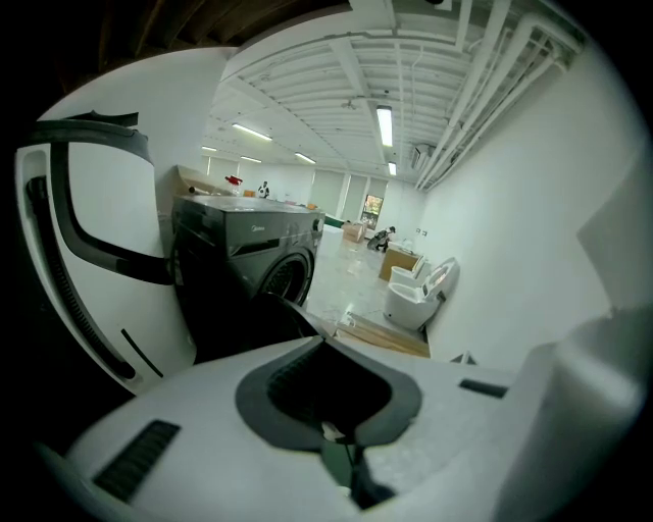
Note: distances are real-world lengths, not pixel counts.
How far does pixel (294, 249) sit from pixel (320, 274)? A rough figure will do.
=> 7 ft
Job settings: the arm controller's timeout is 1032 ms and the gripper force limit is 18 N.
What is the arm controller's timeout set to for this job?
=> 1032 ms
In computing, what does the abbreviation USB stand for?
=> Universal Serial Bus
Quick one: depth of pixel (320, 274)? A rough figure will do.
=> 9 ft
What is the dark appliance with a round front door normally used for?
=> Washing clothes
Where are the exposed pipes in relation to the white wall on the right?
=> The pipes run along the ceiling next to the top of the right-hand wall.
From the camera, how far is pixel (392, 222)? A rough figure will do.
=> 17 ft
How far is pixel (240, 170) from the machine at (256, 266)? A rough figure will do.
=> 23 ft
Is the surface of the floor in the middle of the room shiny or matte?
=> Shiny
